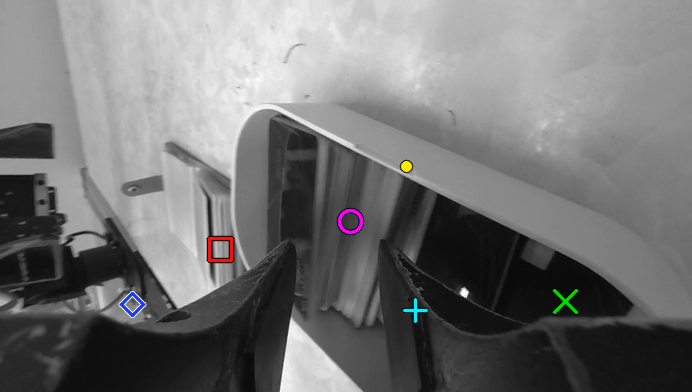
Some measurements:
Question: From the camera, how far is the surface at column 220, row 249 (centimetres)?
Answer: 28.6 cm

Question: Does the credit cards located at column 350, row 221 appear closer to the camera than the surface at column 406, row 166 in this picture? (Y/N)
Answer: N

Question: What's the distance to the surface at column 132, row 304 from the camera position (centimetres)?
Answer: 66.3 cm

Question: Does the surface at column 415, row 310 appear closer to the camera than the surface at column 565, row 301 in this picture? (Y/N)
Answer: Y

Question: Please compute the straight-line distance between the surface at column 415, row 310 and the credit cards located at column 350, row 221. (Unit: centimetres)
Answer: 7.1 cm

